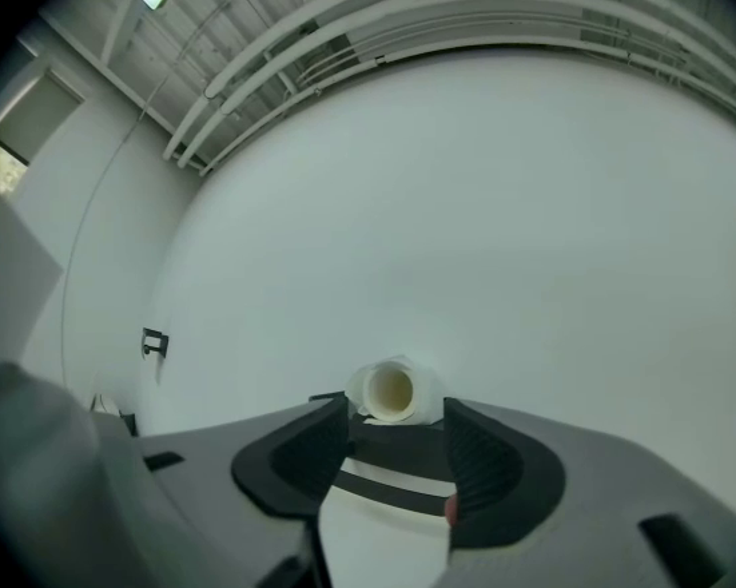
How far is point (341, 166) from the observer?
0.484 meters

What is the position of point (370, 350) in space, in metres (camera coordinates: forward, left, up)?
(0.275, -0.003, -0.079)

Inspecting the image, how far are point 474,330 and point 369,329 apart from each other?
144 mm

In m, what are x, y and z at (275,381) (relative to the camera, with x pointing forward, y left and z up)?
(0.332, 0.168, -0.154)

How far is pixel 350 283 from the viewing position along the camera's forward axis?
330 millimetres

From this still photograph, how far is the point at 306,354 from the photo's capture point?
320 millimetres

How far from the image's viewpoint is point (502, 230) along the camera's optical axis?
0.248 metres

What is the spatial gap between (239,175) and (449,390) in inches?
52.60

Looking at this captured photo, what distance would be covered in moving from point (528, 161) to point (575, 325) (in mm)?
305

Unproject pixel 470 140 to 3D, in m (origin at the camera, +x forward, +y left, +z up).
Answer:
(0.336, -0.207, 0.328)

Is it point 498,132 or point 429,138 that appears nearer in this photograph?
point 498,132

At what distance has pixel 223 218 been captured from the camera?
77.4 centimetres

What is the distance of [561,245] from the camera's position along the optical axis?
0.202 meters

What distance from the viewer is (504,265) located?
0.763ft

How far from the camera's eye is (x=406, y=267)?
29.5cm

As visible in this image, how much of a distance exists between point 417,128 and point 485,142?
0.187 meters

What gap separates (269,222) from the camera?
53.7cm

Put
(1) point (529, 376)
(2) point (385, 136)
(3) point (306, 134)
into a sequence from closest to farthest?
(1) point (529, 376) < (2) point (385, 136) < (3) point (306, 134)

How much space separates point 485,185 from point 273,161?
0.871 meters

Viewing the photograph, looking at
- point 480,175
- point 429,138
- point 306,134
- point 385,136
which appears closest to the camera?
point 480,175

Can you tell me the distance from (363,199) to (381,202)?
0.044m

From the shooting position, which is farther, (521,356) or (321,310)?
(321,310)

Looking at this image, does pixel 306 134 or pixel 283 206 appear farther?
pixel 306 134
